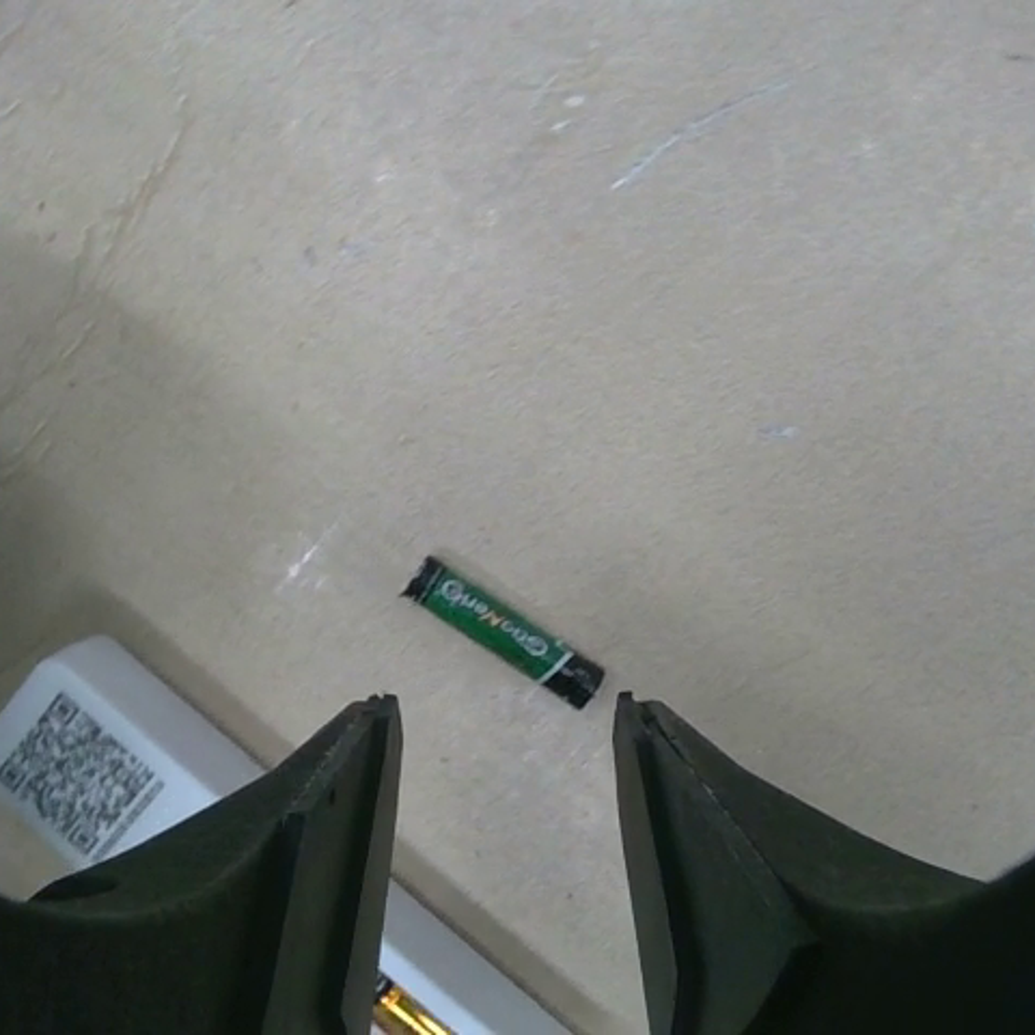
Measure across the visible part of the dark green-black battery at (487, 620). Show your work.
True span ≈ 4.4 cm
Edge pixels: (416, 573), (596, 692)
Apparent span = √((596 − 416)² + (692 − 573)²) = 216 px
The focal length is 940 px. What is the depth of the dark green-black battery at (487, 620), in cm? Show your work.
Depth = focal length × true span / apparent span = 940 × 4.4 / 216 = 19.1 cm
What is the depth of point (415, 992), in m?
0.187
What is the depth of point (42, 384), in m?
0.197
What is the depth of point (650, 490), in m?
0.185
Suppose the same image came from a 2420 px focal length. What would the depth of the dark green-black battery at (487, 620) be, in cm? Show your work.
Depth = focal length × true span / apparent span = 2420 × 4.4 / 216 = 49.3 cm
